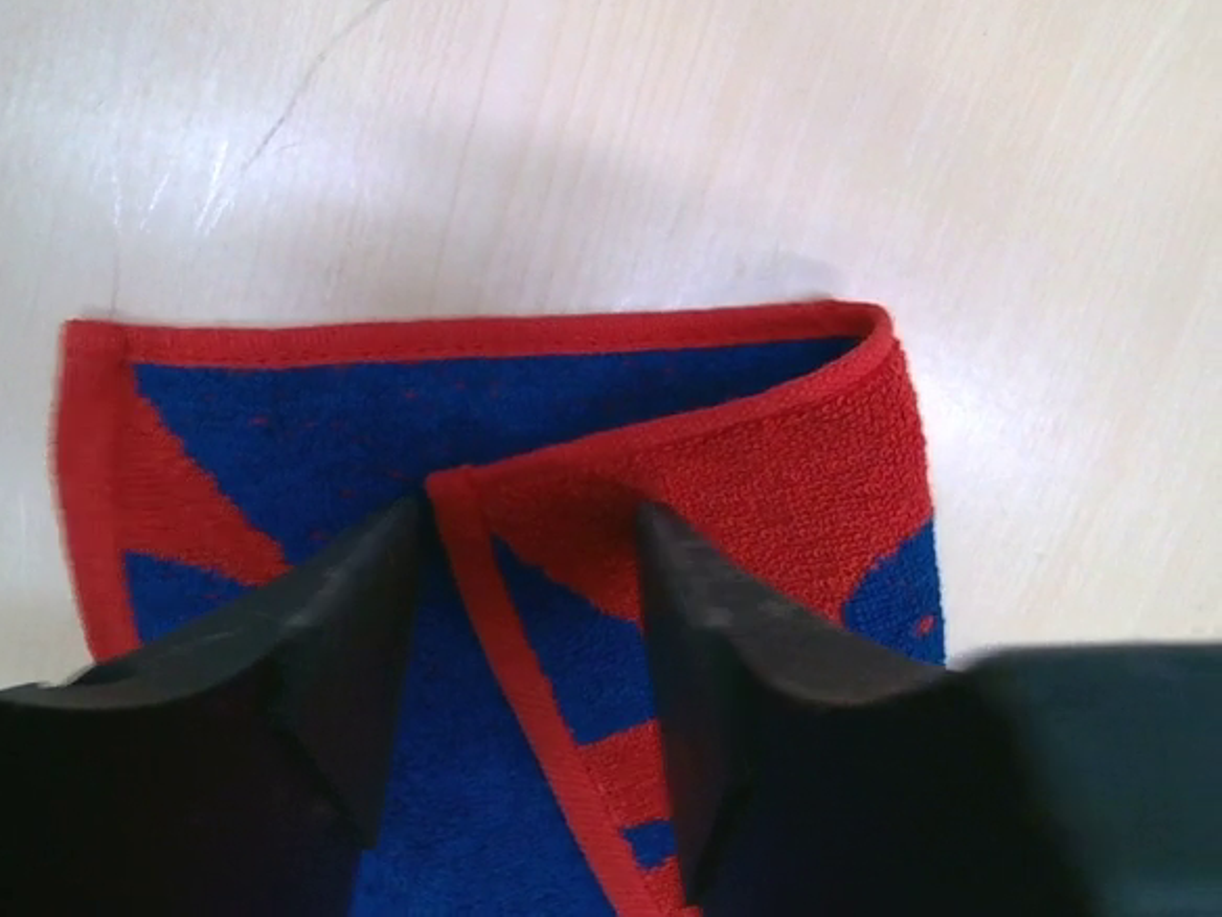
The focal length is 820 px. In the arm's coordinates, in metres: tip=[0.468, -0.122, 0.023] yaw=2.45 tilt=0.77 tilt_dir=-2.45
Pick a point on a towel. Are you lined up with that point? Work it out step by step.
Towel: pixel (220, 451)
Spot straight below the gripper: (526, 515)
Gap right in the picture ≈ -0.053 m
Gap up in the picture ≈ 0.013 m
Picture right, in the arm's axes = (cos(yaw), sin(yaw)) = (cos(2.45), sin(2.45)) = (-0.770, 0.638)
Picture up, in the arm's axes = (-sin(yaw), cos(yaw)) = (-0.638, -0.770)
Move = gap right × picture right + gap up × picture up = -0.053 × (-0.770, 0.638) + 0.013 × (-0.638, -0.770) = (0.033, -0.044) m
Target = tip + move = (0.468, -0.122) + (0.033, -0.044) = (0.501, -0.166) m
Distance to move = √(0.033² + (-0.044)²) = 0.055 m
Lined up (within 0.02 m)? 0.055 ≥ 0.02, so no
